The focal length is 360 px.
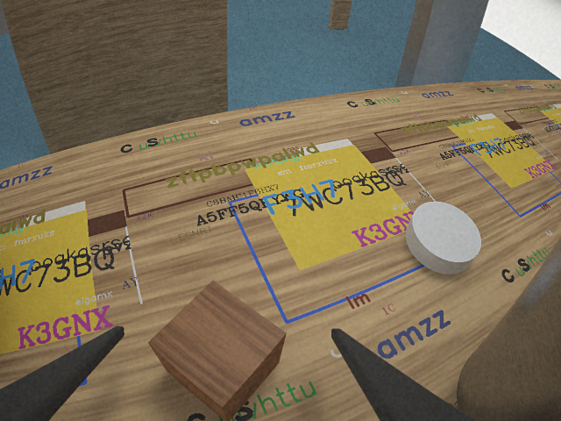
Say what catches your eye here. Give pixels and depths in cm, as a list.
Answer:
- cap (443, 238): 18.9 cm
- block (219, 349): 11.7 cm

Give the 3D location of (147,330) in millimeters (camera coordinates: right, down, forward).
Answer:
(-61, 56, 153)

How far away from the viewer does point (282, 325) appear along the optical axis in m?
0.162

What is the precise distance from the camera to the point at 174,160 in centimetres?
23.3

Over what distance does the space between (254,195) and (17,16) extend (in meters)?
1.390

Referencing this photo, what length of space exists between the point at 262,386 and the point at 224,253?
0.073 metres

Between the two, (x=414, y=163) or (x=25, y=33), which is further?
(x=25, y=33)

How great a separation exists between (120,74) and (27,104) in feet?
3.838

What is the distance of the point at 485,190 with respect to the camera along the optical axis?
23.9 centimetres

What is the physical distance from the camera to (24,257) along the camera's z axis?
17.0cm

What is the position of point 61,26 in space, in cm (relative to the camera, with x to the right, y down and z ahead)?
(-82.3, -69.9, 106.6)

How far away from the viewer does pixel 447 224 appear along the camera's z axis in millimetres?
197

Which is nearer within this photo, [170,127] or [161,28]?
[170,127]

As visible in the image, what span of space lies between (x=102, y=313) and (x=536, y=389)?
0.182 meters

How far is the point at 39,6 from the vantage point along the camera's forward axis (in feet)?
3.172

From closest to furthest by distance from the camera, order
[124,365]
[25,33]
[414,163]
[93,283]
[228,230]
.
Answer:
[124,365] → [93,283] → [228,230] → [414,163] → [25,33]

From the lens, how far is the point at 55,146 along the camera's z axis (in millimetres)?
1404

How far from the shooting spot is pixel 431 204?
0.677 ft
